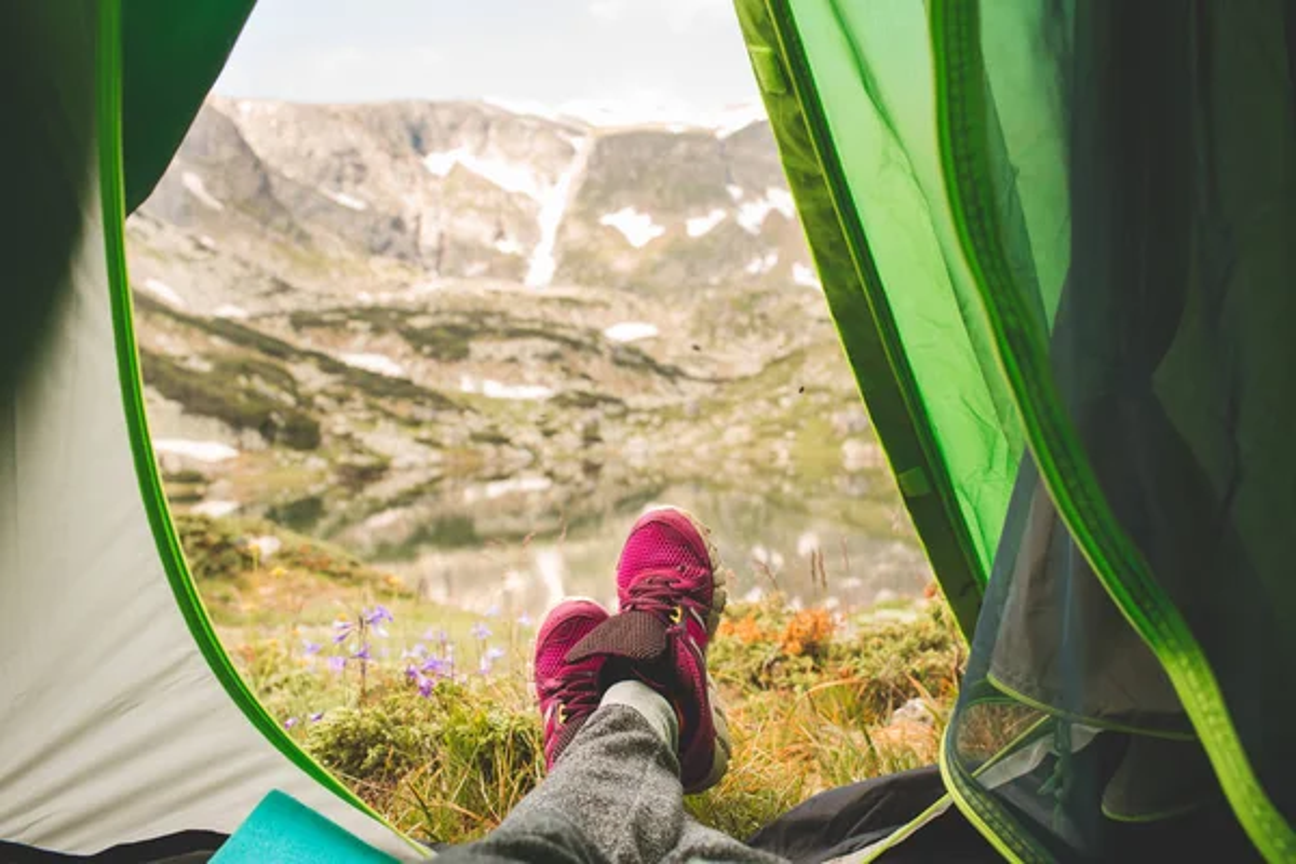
<question>Can you tell how far the pink sneaker @ (672, 631) is from the camera?
A. 12 inches B. 47 inches C. 24 inches</question>
<answer>B</answer>
<question>How much is the distance from the spot at pixel (150, 551) to the pink sneaker @ (672, 631)?
A. 28 inches B. 17 inches C. 10 inches D. 45 inches</question>
<answer>B</answer>
<question>In this picture, how far from the camera is the spot at pixel (150, 551)?
A. 17 inches B. 28 inches C. 11 inches D. 44 inches</question>
<answer>D</answer>
<question>So how far away from us is the shoe sole @ (711, 627) in this picture?
A. 28 inches B. 154 inches C. 87 inches D. 49 inches</question>
<answer>D</answer>
<question>the camera and the spot at pixel (929, 402) more than 25 inches apart?
A. Yes B. No</question>
<answer>A</answer>
<question>What distance separates the spot at pixel (106, 232) from the camera?
A. 21 inches B. 180 inches C. 88 inches D. 43 inches</question>
<answer>D</answer>
<question>In three-dimensional space, how far apart are the shoe sole @ (711, 627) and the spot at pixel (638, 640)?
A. 3 inches B. 4 inches</question>
<answer>B</answer>
<question>Guess how far the spot at pixel (638, 640) is from the lens.
A. 46 inches B. 69 inches</question>
<answer>A</answer>
